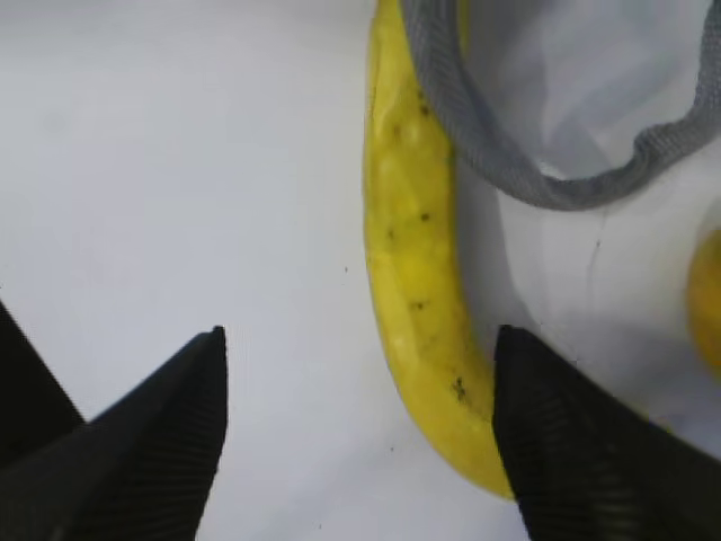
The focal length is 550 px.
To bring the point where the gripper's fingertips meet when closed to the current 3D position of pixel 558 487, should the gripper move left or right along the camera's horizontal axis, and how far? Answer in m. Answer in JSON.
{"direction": "right", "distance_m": 0.032}

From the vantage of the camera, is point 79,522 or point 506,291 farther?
point 506,291

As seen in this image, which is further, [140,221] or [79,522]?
[140,221]

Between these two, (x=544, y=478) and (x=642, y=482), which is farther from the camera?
(x=544, y=478)

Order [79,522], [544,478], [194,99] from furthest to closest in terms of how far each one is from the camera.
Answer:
1. [194,99]
2. [544,478]
3. [79,522]

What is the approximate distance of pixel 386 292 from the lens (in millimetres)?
176

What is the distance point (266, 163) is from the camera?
22.2 centimetres

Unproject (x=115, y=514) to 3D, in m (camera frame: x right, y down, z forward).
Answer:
(-0.031, 0.033, 0.069)

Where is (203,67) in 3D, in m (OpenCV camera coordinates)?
(-0.061, -0.070, 0.214)

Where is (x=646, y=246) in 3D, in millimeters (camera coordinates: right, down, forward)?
(109, -1, 214)

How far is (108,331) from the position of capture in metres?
0.238

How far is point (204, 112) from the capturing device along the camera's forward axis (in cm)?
21.8

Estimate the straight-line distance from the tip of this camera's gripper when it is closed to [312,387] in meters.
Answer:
0.118

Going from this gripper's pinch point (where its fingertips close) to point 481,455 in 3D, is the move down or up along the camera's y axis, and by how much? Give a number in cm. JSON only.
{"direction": "down", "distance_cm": 4.1}

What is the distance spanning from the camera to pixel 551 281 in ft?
0.717

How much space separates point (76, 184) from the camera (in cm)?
23.1

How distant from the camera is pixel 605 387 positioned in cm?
22.2

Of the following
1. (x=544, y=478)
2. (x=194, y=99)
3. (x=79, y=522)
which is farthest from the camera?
(x=194, y=99)

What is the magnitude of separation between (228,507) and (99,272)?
0.116m

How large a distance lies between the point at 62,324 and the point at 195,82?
0.388 ft

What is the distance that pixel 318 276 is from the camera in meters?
0.227

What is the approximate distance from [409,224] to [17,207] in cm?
17.3

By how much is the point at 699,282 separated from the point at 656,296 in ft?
0.055

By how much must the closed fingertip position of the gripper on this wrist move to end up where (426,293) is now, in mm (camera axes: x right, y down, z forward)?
(21, -12, 53)

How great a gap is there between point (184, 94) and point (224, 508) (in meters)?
0.176

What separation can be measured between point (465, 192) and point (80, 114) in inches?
6.09

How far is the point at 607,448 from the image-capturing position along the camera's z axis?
0.075m
